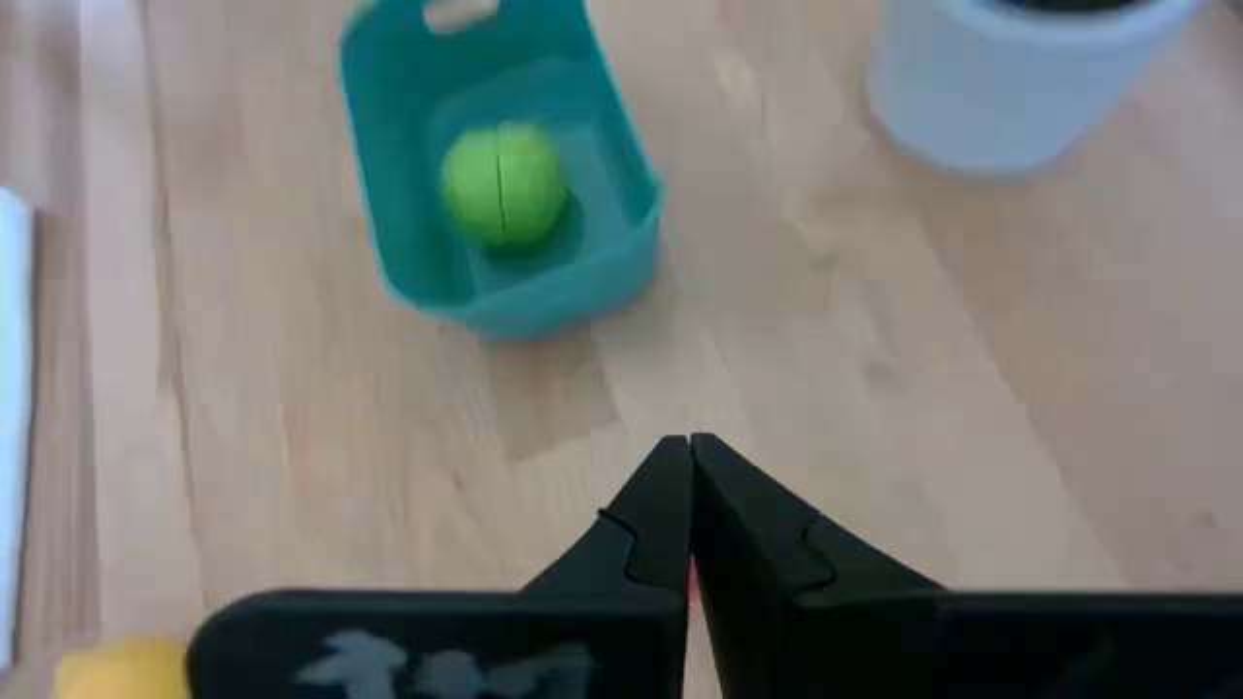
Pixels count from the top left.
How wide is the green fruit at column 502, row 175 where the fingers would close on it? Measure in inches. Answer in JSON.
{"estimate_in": 1.9}
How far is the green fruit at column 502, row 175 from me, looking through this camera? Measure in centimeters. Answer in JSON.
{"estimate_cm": 24.5}
